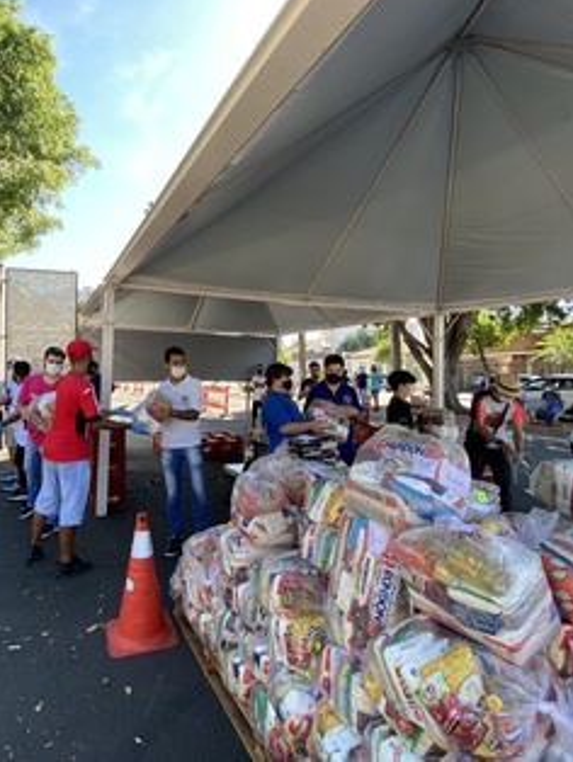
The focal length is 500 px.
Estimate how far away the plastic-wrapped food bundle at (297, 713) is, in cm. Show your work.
Edge pixels: (283, 669), (307, 754)
True size: about 34.7 cm
Apparent size = sqrt((307 - 283)^2 + (754 - 669)^2) = 88 px
Distance from the camera = focal length * true size / apparent size = 500 * 34.7 / 88 = 197.2 cm
